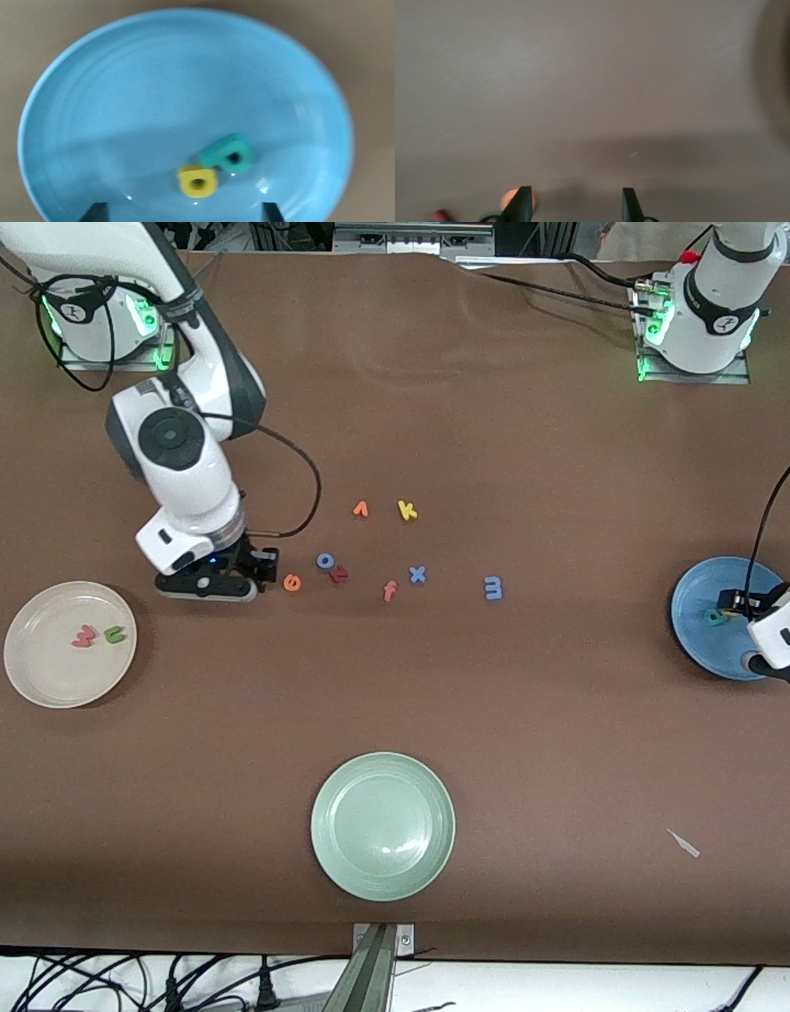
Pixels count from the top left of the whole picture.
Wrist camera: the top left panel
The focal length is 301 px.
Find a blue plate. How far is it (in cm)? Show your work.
Location: (149, 81)
Edges: (18, 145), (353, 145)
Span in the image = 353 - 18 = 335 px
True span ≈ 19.1 cm
Depth = focal length * true span / span in the image = 301 * 19.1 / 335 = 17.2 cm
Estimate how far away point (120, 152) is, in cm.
19.4
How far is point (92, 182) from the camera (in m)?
0.199
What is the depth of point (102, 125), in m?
0.185
